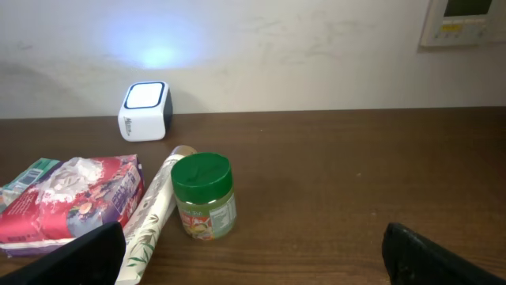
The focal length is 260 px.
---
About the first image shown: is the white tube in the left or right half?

Left

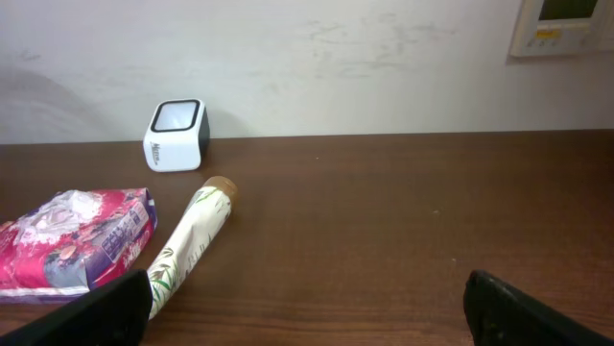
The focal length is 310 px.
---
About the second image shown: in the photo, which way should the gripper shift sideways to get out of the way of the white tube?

Right

